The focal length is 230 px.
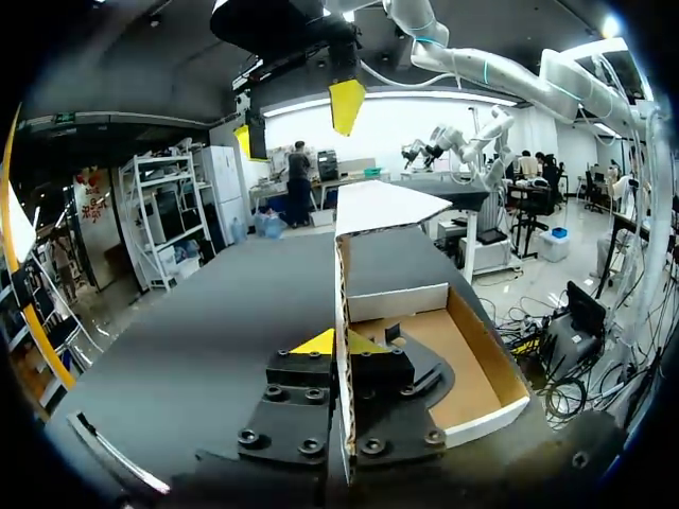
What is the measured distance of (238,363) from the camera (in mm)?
233

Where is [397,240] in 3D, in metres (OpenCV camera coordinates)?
(0.144, -0.023, 0.567)

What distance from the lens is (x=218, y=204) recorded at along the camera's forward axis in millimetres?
3555

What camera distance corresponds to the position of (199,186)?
124.44 inches

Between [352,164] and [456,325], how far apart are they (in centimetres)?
474.6

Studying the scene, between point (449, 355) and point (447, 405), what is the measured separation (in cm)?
6.0

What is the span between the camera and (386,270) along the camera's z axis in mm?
414

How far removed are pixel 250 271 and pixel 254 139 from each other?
15.85 inches

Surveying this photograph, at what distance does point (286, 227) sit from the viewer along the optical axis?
4515 millimetres

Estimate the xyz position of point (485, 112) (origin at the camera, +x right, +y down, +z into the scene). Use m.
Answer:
(3.404, -3.221, 3.754)

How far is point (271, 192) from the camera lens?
14.574 feet

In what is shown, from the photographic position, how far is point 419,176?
3696 millimetres

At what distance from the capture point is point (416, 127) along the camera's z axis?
4142mm

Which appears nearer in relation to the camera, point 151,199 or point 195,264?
point 151,199

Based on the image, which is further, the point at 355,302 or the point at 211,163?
the point at 211,163

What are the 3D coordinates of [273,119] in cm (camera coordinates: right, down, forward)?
(-157.8, -300.9, 440.5)

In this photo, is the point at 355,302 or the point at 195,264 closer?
the point at 355,302

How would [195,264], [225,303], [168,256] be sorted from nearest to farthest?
[225,303] → [168,256] → [195,264]

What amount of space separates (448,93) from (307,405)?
219.23 inches

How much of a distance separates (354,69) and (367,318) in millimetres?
258

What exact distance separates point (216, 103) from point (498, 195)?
16.918ft

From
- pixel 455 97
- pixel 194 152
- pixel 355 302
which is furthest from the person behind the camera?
pixel 455 97

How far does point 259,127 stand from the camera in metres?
0.171
